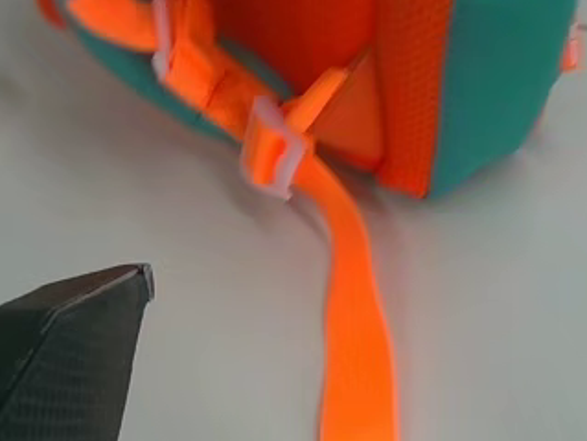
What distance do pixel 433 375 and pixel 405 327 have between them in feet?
0.057

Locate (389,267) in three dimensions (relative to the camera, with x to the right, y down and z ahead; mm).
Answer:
(31, 15, 230)

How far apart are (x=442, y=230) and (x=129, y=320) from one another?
0.157 metres

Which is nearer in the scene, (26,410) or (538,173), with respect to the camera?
(26,410)

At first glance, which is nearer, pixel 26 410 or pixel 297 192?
pixel 26 410

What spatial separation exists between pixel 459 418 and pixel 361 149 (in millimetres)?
89

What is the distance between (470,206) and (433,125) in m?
0.039

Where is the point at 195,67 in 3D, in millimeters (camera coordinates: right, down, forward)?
(-30, -48, 232)

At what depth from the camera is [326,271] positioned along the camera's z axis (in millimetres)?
239

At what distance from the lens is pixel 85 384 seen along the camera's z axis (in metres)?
0.081

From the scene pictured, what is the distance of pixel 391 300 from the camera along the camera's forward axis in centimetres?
22.1

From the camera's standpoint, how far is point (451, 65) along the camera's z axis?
20.7cm

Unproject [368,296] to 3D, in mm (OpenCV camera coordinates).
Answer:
(23, 24, 222)

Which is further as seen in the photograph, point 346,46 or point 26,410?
point 346,46

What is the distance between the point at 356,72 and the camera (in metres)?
0.216

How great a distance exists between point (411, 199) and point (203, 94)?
0.077m

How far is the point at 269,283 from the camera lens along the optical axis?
0.782 ft

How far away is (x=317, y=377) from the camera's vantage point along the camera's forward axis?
212mm

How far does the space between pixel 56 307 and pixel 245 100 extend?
16.4 cm

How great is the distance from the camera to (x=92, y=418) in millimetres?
83

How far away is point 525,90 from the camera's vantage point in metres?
0.217
